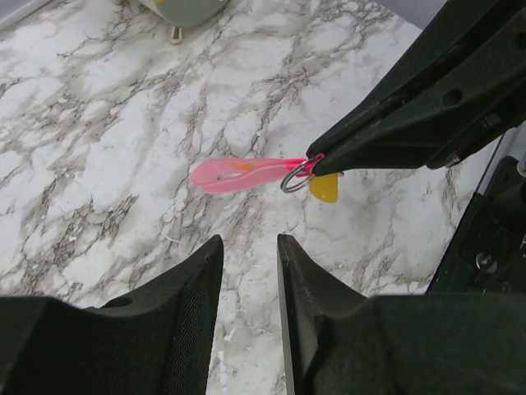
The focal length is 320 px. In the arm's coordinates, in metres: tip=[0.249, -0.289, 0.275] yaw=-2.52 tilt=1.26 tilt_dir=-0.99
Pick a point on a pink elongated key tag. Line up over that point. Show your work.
Pink elongated key tag: pixel (219, 176)
Spot straight below the gripper: (234, 297)
Offset right in the picture ~ -0.018 m
Offset up in the picture ~ 0.063 m
Picture right, in the arm's axes = (cos(yaw), sin(yaw)) = (cos(-2.52), sin(-2.52)) = (-0.813, -0.582)
Picture up, in the arm's axes = (-sin(yaw), cos(yaw)) = (0.582, -0.813)
Move = offset right * picture right + offset up * picture up = -0.018 * (-0.813, -0.582) + 0.063 * (0.582, -0.813) = (0.051, -0.041) m
Goal = tip + move = (0.249, -0.289) + (0.051, -0.041) = (0.300, -0.330) m
Length of the move = sqrt(0.051**2 + (-0.041)**2) = 0.065 m
Lined up to begin with (within 0.02 m)? 0.065 >= 0.02, so no
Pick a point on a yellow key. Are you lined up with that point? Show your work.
Yellow key: pixel (322, 187)
Spot straight below the gripper: (234, 297)
Offset right in the picture ~ 0.055 m
Offset up in the picture ~ 0.056 m
Picture right, in the arm's axes = (cos(yaw), sin(yaw)) = (cos(-2.52), sin(-2.52)) = (-0.813, -0.582)
Picture up, in the arm's axes = (-sin(yaw), cos(yaw)) = (0.582, -0.813)
Move = offset right * picture right + offset up * picture up = 0.055 * (-0.813, -0.582) + 0.056 * (0.582, -0.813) = (-0.012, -0.078) m
Goal = tip + move = (0.249, -0.289) + (-0.012, -0.078) = (0.237, -0.367) m
Length of the move = sqrt((-0.012)**2 + (-0.078)**2) = 0.079 m
Lined up (within 0.02 m)? 0.079 >= 0.02, so no
